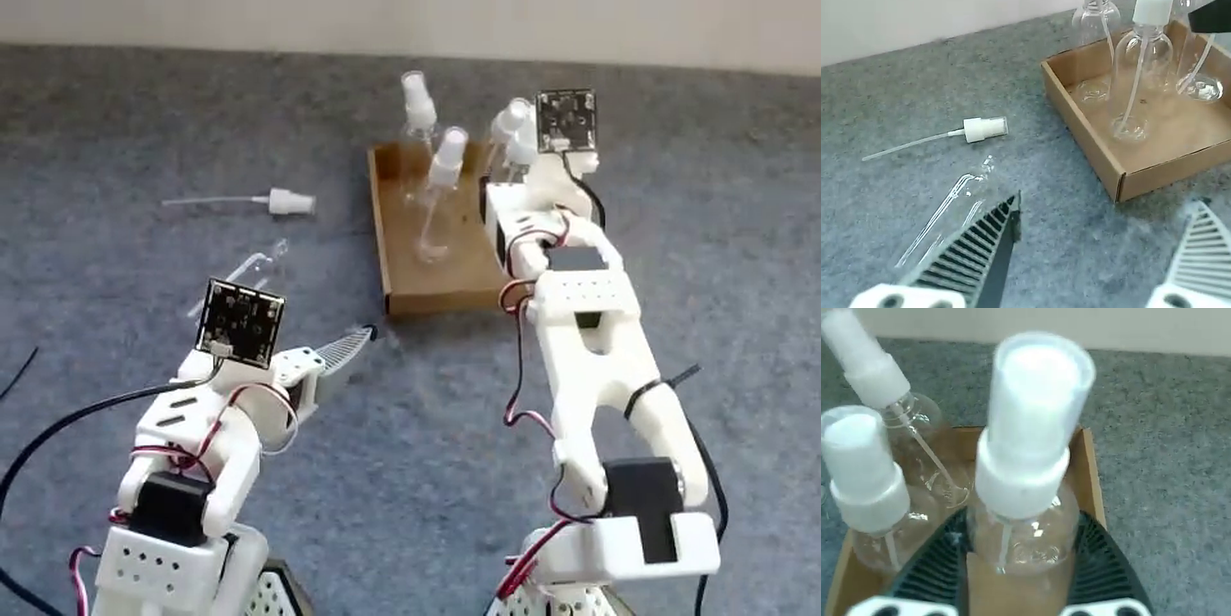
The direct distance between the open cardboard box at pixel column 1113, row 170 and the spot at pixel column 1087, row 272 works out to 0.074 meters.
The direct distance between the spot at pixel column 1168, row 94 and the spot at pixel column 1083, row 214 works out to 0.158 meters.
The direct distance between the spot at pixel column 917, row 287 and the spot at pixel column 901, row 261 works out to 0.177 meters.
The direct distance between the spot at pixel column 933, row 166 and the spot at pixel column 1119, row 211 works out to 0.170 meters.
Relative to the camera, the open cardboard box at pixel column 1113, row 170 sits at a depth of 0.220 meters.
From where the picture was taken, the spot at pixel column 1087, row 272 is about 0.217 meters away.
